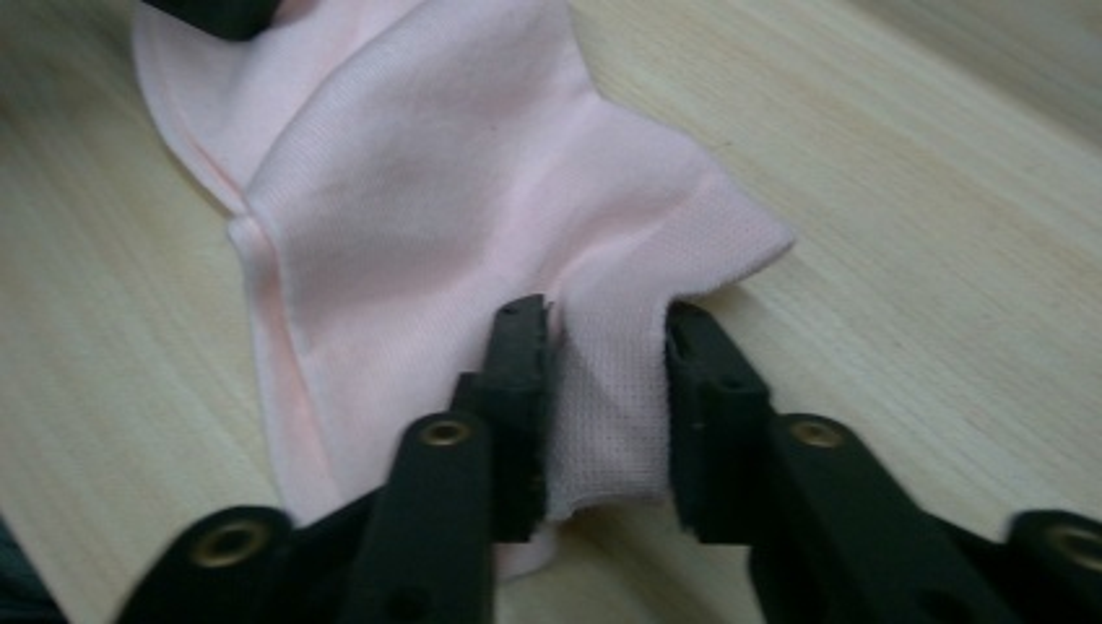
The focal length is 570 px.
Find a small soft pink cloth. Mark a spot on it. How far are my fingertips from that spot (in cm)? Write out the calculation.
Where the fingertips would meet: at (594, 344), depth ≈ 11.2 cm
Small soft pink cloth: at (437, 183), depth ≈ 10.1 cm
Ahead = object depth - fingertip depth = 10.1 - 11.2 = -1.1 cm
Right of the fingertips ≈ -2.9 cm
Down from the fingertips ≈ -2.9 cm
Total distance = √(ahead² + right² + down²) = √((-1.1)² + (-2.9)² + (-2.9)²) = 4.2 cm
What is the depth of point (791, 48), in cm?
13.4
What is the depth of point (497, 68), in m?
0.105
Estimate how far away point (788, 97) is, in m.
0.129
